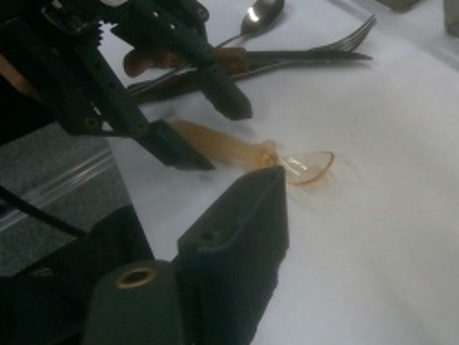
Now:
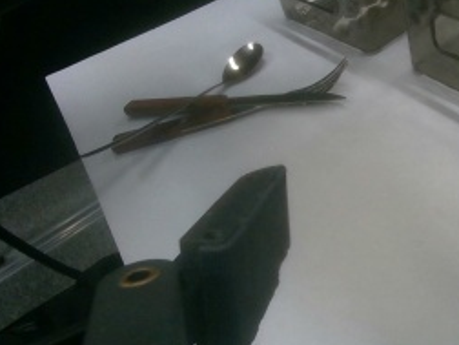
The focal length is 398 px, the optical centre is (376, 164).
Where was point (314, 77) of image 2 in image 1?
[338, 34]
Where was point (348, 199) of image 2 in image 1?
[373, 168]
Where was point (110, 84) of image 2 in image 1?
hidden
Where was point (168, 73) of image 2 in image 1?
hidden
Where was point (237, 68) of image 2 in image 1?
[257, 20]
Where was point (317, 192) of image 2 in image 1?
[340, 158]
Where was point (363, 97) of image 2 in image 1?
[390, 59]
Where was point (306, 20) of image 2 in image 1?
out of view
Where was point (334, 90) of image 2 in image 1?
[360, 49]
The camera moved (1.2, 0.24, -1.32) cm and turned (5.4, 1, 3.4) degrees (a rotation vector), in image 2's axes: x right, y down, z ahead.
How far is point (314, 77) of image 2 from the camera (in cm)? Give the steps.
In image 1: (338, 34)
Lens distortion: small
Corrected for the turn = (338, 34) rotated by (-5.4, -1, -3.4) degrees = (326, 77)
Disparity in x = 326 - 314 = 12 px
Pixels from centre = 326 - 376 = -50 px
Depth = (focal length * move right - pixels from centre * move ahead) / disparity = (398 * 1.2 - (-50) * (-1.32)) / 12 = (477.6 - 66) / 12 = 411.6 / 12 = 34.3 cm
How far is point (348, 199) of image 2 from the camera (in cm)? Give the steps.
In image 1: (373, 168)
Lens distortion: small
Corrected for the turn = (373, 168) rotated by (-5.4, -1, -3.4) degrees = (367, 206)
Disparity in x = 367 - 348 = 19 px
Pixels from centre = 367 - 376 = -9 px
Depth = (focal length * move right - pixels from centre * move ahead) / disparity = (398 * 1.2 - (-9) * (-1.32)) / 19 = (477.6 - 11.88) / 19 = 465.72 / 19 = 24.5 cm
